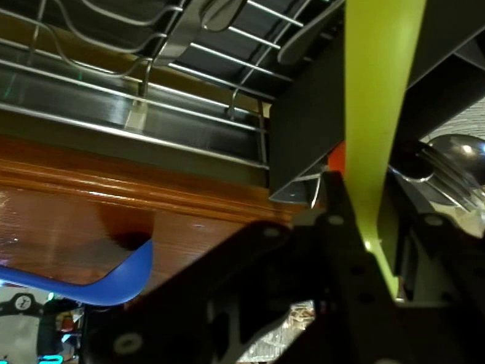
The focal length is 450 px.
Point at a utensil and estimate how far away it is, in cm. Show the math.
Location: (471, 152)
Endpoints: (459, 167), (482, 139)
Apparent size = √((482 − 459)² + (167 − 139)²) = 36 px
True size ≈ 2.5 cm
Distance from the camera = focal length × true size ÷ apparent size = 450 × 2.5 ÷ 36 = 31.2 cm
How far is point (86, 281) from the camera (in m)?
0.534
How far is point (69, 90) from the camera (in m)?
0.366
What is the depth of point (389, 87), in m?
0.138
